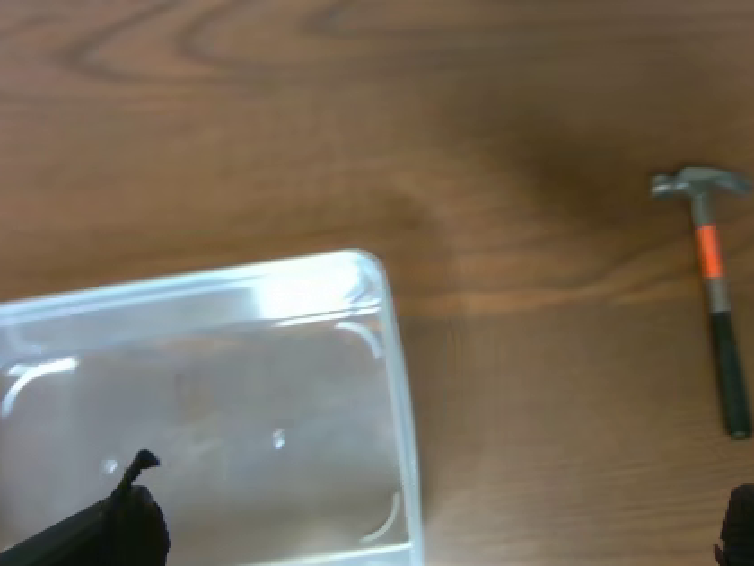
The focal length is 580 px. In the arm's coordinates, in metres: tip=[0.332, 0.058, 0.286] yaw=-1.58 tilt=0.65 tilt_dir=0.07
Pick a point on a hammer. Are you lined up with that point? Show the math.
Hammer: pixel (697, 180)
Spot straight below the gripper: (469, 471)
Gap right in the picture ≈ 0.158 m
Gap up in the picture ≈ 0.195 m
Picture right, in the arm's axes = (cos(yaw), sin(yaw)) = (cos(-1.58), sin(-1.58)) = (-0.009, -1.000)
Picture up, in the arm's axes = (-sin(yaw), cos(yaw)) = (1.000, -0.009)
Move = gap right * picture right + gap up * picture up = 0.158 * (-0.009, -1.000) + 0.195 * (1.000, -0.009) = (0.194, -0.160) m
Target = tip + move = (0.332, 0.058) + (0.194, -0.160) = (0.526, -0.102) m
Distance to move = sqrt(0.194^2 + (-0.160)^2) = 0.251 m
Lined up (within 0.02 m)? 0.251 >= 0.02, so no
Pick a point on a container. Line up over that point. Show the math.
Container: pixel (221, 367)
Spot straight below the gripper: (469, 471)
Gap right in the picture ≈ -0.173 m
Gap up in the picture ≈ 0.069 m
Picture right, in the arm's axes = (cos(yaw), sin(yaw)) = (cos(-1.58), sin(-1.58)) = (-0.009, -1.000)
Picture up, in the arm's axes = (-sin(yaw), cos(yaw)) = (1.000, -0.009)
Move = gap right * picture right + gap up * picture up = -0.173 * (-0.009, -1.000) + 0.069 * (1.000, -0.009) = (0.071, 0.172) m
Target = tip + move = (0.332, 0.058) + (0.071, 0.172) = (0.403, 0.230) m
Distance to move = sqrt(0.071^2 + 0.172^2) = 0.186 m
Lined up before the move (within 0.02 m)? 0.186 >= 0.02, so no
